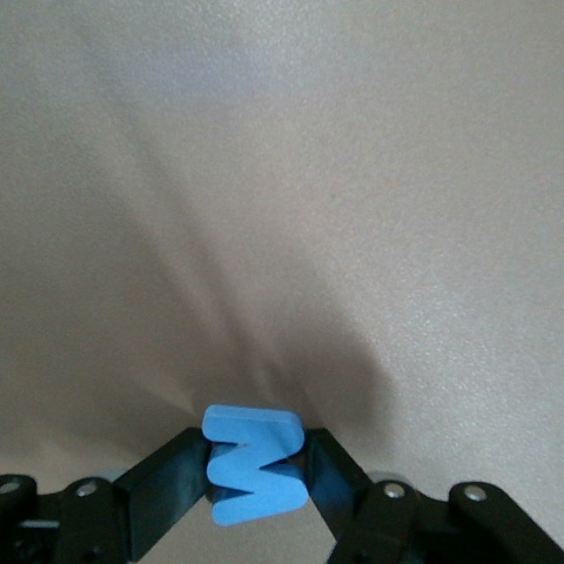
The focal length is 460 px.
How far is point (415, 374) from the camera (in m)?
0.146
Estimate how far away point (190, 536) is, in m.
0.154
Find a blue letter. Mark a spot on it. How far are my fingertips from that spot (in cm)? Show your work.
Where the fingertips would meet: pixel (258, 459), depth ≈ 16.4 cm
Blue letter: pixel (263, 435), depth ≈ 13.8 cm
Forward = object depth - fingertip depth = 13.8 - 16.4 = -2.6 cm
Right of the fingertips ≈ 0.3 cm
Down from the fingertips ≈ -1.7 cm
Total distance = √(forward² + right² + down²) = √((-2.6)² + 0.3² + (-1.7)²) = 3.1 cm
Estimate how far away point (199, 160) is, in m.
0.133
